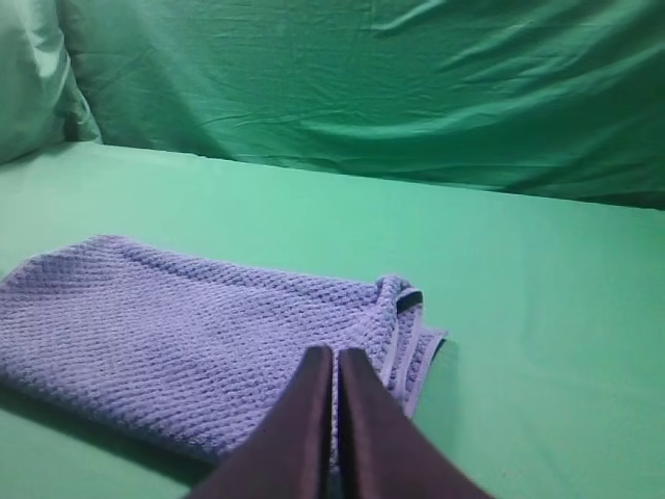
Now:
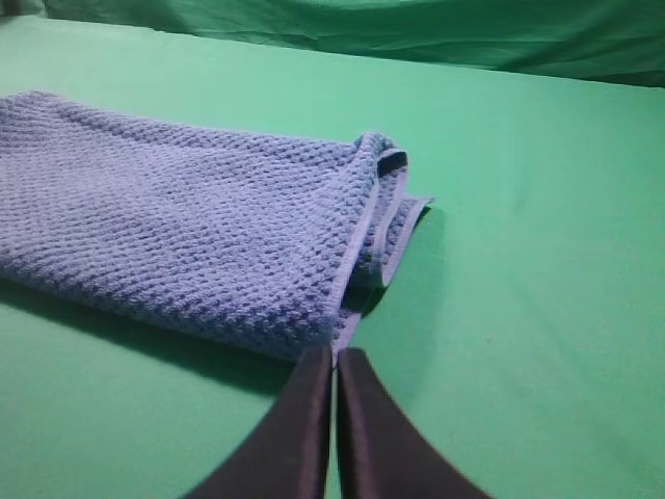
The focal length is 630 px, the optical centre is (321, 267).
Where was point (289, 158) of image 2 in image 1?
[320, 298]
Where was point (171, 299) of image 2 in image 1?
[224, 443]
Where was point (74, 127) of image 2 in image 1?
[136, 266]
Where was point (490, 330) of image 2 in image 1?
[497, 464]
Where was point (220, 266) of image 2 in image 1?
[264, 409]
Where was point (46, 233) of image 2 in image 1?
[117, 375]
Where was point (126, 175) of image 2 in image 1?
[181, 314]
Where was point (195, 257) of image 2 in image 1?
[243, 400]
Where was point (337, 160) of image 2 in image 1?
[361, 300]
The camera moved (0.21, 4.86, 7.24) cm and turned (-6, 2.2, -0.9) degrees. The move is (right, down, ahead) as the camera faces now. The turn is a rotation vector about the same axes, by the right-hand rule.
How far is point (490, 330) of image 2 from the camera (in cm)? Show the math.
In image 1: (497, 464)
Lens distortion: small
Corrected for the turn = (497, 464) rotated by (6, -2.2, 0.9) degrees = (464, 395)
Parallax in y = 395 - 330 = 65 px
Pixels from centre = 395 - 267 = 128 px
Depth = (focal length * move down - pixels from centre * move ahead) / parallax = (630 * 4.86 - 128 * 7.24) / 65 = (3061.8 - 926.72) / 65 = 2135.08 / 65 = 32.8 cm
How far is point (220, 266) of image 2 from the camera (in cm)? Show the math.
In image 1: (264, 409)
Lens distortion: small
Corrected for the turn = (264, 409) rotated by (6, -2.2, 0.9) degrees = (239, 340)
Parallax in y = 340 - 266 = 74 px
Pixels from centre = 340 - 267 = 73 px
Depth = (focal length * move down - pixels from centre * move ahead) / parallax = (630 * 4.86 - 73 * 7.24) / 74 = (3061.8 - 528.52) / 74 = 2533.28 / 74 = 34.2 cm
